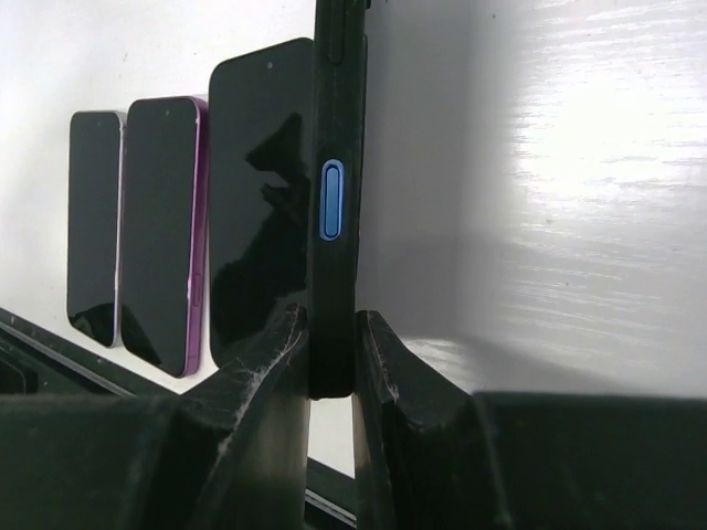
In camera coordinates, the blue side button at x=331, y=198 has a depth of 120 millimeters.
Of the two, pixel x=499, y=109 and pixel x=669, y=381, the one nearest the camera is pixel x=669, y=381.
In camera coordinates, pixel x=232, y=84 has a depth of 216 millimeters.
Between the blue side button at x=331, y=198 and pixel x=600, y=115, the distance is 82 millimeters.
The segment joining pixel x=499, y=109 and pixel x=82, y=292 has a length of 288 millimeters.
